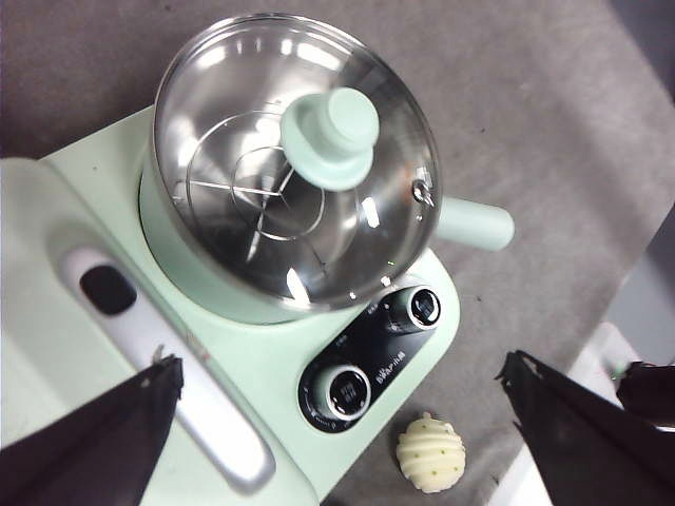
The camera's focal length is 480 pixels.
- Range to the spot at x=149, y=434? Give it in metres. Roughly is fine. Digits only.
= 0.11
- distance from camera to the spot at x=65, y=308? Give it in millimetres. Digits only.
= 230
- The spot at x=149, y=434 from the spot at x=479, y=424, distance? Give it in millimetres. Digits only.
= 378
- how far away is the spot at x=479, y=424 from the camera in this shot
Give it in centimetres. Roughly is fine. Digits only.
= 43
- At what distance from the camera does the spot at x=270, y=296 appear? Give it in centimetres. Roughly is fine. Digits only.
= 22
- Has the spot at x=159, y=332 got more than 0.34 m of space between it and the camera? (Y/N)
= N
